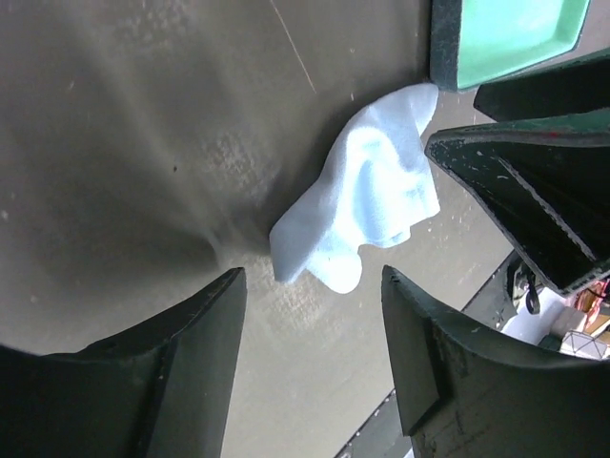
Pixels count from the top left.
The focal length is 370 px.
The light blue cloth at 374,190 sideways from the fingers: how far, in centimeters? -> 3 centimeters to the right
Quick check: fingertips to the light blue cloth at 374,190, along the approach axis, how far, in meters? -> ~0.04 meters
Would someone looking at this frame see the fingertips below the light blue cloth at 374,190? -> yes
